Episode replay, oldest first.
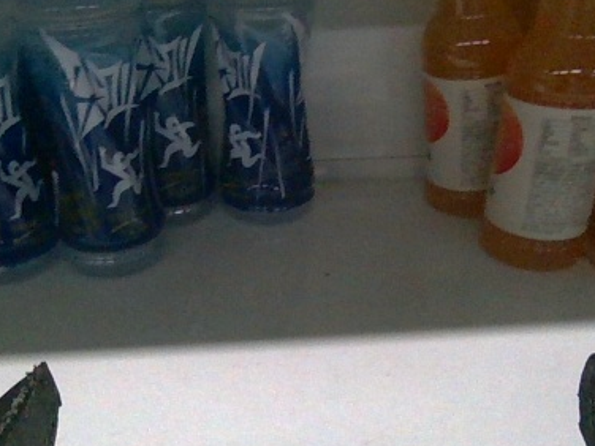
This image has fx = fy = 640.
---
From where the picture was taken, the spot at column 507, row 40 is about 0.413 m away.
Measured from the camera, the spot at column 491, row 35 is 0.413 m away.
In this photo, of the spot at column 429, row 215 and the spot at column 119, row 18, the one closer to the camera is the spot at column 119, row 18.
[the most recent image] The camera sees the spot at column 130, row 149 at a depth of 0.376 m.
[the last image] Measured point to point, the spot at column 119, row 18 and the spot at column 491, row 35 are 0.229 m apart.
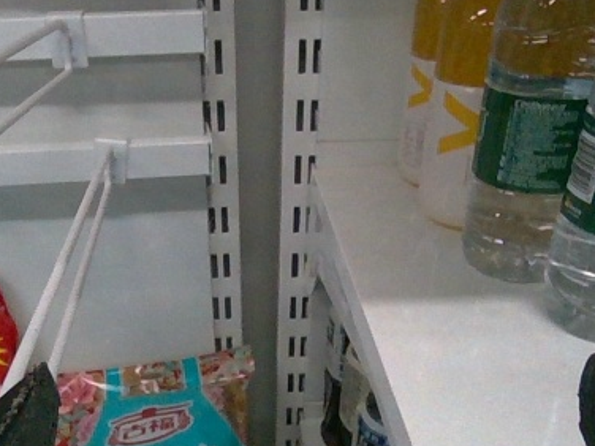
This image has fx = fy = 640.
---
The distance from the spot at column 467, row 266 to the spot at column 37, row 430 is 0.358 m.
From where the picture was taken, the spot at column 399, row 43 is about 0.521 m away.
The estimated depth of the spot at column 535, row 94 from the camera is 0.340 m.
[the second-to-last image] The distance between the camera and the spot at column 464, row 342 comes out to 0.347 m.
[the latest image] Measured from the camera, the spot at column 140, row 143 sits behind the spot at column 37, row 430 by 0.411 m.
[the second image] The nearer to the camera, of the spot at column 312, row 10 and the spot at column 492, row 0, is the spot at column 492, row 0.
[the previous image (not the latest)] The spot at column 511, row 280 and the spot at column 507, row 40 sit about 0.152 m from each other.
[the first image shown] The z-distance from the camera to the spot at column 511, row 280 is 0.400 m.
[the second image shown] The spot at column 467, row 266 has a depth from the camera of 0.415 m.
